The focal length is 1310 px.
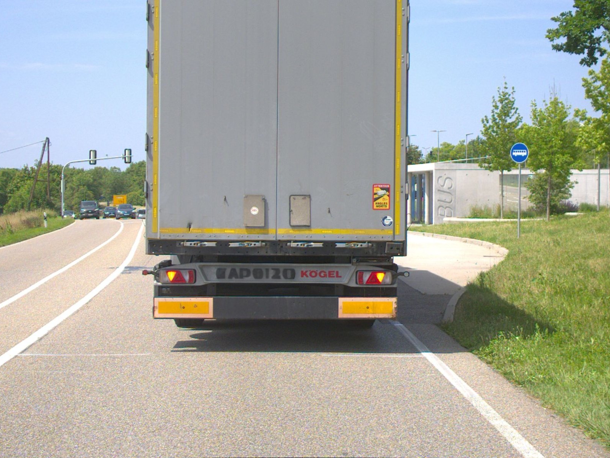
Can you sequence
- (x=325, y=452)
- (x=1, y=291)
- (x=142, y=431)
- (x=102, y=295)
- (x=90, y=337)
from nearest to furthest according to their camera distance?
(x=325, y=452)
(x=142, y=431)
(x=90, y=337)
(x=102, y=295)
(x=1, y=291)

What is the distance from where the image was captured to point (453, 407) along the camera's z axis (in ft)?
31.8

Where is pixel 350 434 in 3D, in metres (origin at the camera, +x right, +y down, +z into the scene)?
(0.30, 1.32, 8.47)

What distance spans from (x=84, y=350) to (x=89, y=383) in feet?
6.51

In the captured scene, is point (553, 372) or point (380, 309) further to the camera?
point (380, 309)

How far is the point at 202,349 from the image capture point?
41.9 ft

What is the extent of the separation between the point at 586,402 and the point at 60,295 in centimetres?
1222

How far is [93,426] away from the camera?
8647mm

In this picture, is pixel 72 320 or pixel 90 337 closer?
pixel 90 337

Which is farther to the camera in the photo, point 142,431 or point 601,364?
point 601,364

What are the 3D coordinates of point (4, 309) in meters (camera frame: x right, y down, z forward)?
(-4.12, 1.10, 17.85)

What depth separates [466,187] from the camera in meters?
64.2

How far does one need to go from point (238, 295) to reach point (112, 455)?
5750 millimetres

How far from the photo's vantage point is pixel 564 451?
7988mm

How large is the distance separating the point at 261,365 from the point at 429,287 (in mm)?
10549

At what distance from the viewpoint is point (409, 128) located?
12.3 meters

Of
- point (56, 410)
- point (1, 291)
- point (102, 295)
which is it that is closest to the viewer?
point (56, 410)

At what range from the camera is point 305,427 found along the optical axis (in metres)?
8.64

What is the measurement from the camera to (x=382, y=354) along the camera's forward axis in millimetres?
12710

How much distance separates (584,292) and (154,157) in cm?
861

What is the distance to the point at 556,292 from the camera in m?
18.8

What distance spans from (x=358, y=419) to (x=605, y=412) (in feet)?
5.56

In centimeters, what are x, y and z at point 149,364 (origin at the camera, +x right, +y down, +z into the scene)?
(-141, 122, 1186)
